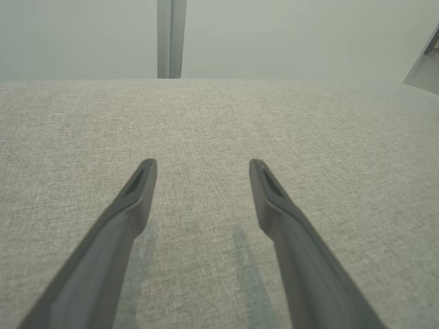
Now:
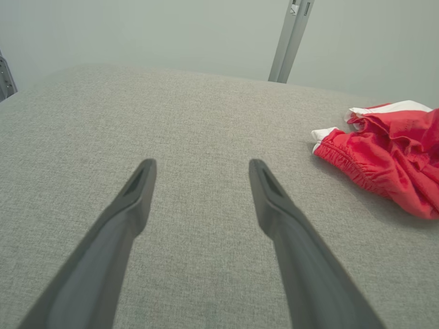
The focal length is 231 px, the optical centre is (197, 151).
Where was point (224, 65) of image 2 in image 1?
[92, 63]
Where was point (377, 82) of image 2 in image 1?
[276, 60]
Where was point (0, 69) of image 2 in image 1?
out of view
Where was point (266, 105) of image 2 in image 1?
[117, 136]
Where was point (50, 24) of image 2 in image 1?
out of view
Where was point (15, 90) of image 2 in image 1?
out of view
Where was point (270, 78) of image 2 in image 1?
[158, 71]
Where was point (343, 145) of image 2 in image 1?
hidden
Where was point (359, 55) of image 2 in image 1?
[252, 31]
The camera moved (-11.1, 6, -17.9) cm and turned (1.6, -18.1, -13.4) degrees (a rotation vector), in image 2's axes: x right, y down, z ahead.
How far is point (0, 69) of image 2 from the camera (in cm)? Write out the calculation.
Same point in image 1: out of view, so can't triangulate
Depth ≈ 82.9 cm
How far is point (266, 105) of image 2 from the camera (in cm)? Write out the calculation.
Same point in image 1: (117, 136)
Lens distortion: small
With the camera's turn undone = (117, 136) rotated by (-1.6, 18.1, 13.4) degrees = (197, 134)
Disparity in x = 197 − 266 = -69 px
Pixels from centre = 197 − 197 = 0 px
Depth = (focal length × move right − pixels from centre × move ahead) ÷ disparity = (231 × (-11.1) − 0 × (-17.9)) ÷ (-69) = (-2564.1 − 0) ÷ (-69) = -2564.1 ÷ (-69) = 37.2 cm
